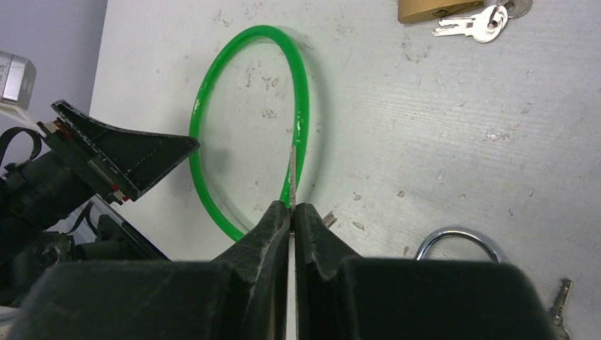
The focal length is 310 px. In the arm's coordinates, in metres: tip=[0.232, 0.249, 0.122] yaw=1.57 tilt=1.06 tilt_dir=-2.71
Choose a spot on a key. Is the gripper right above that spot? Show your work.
Key: at (555, 311)
Spot straight below the gripper: (383, 197)
Gap right in the picture ≈ 0.105 m
Gap up in the picture ≈ -0.063 m
Picture right, in the arm's axes = (cos(yaw), sin(yaw)) = (cos(1.57), sin(1.57)) = (0.001, 1.000)
Picture up, in the arm's axes = (-sin(yaw), cos(yaw)) = (-1.000, 0.001)
Move = gap right * picture right + gap up * picture up = 0.105 * (0.001, 1.000) + (-0.063) * (-1.000, 0.001) = (0.063, 0.105) m
New position = tip + move = (0.232, 0.249) + (0.063, 0.105) = (0.295, 0.354) m
Length of the move = sqrt(0.063^2 + 0.105^2) = 0.122 m
Lined up (within 0.02 m)? 0.122 >= 0.02, so no
